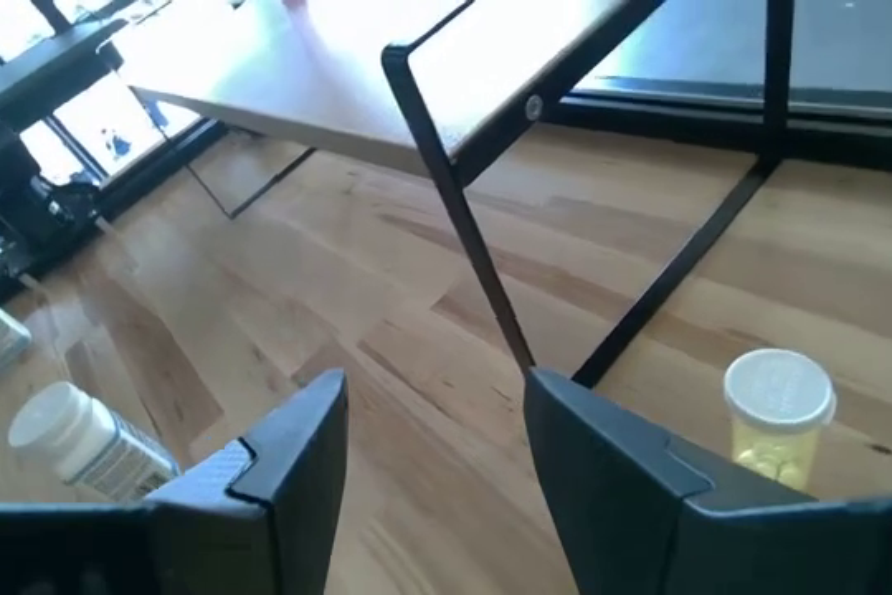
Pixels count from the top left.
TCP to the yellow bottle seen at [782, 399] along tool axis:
43 mm
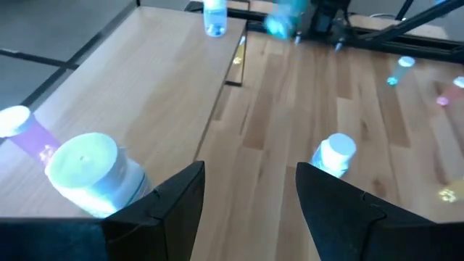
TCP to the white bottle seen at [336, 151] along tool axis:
197 mm
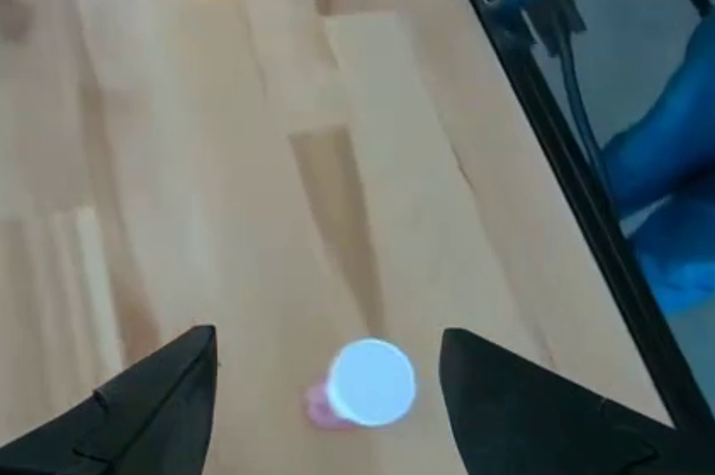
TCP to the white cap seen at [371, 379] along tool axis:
50 mm
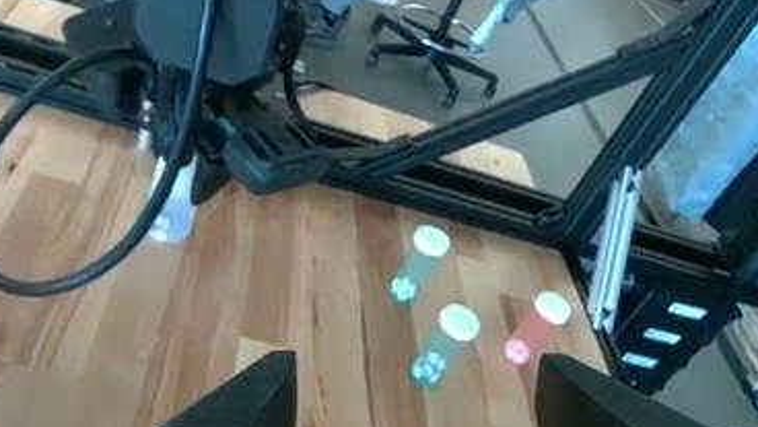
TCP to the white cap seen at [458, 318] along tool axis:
313 mm
